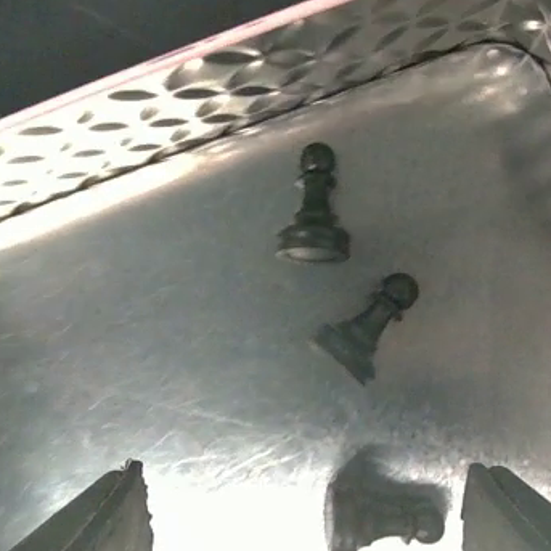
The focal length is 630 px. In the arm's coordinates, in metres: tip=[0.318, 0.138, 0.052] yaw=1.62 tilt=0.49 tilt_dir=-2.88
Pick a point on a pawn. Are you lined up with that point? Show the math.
Pawn: at (314, 240)
Going straight down, the gripper lands at: (326, 441)
Gap right in the image ≈ -0.001 m
Gap up in the image ≈ 0.042 m
Image right, in the arm's axes = (cos(yaw), sin(yaw)) = (cos(1.62), sin(1.62)) = (-0.049, 0.999)
Image up, in the arm's axes = (-sin(yaw), cos(yaw)) = (-0.999, -0.049)
Move = gap right × image right + gap up × image up = -0.001 × (-0.049, 0.999) + 0.042 × (-0.999, -0.049) = (-0.042, -0.003) m
Target = tip + move = (0.318, 0.138) + (-0.042, -0.003) = (0.276, 0.135) m
Distance to move = √((-0.042)² + (-0.003)²) = 0.042 m
Lined up (within 0.02 m)? 0.042 ≥ 0.02, so no
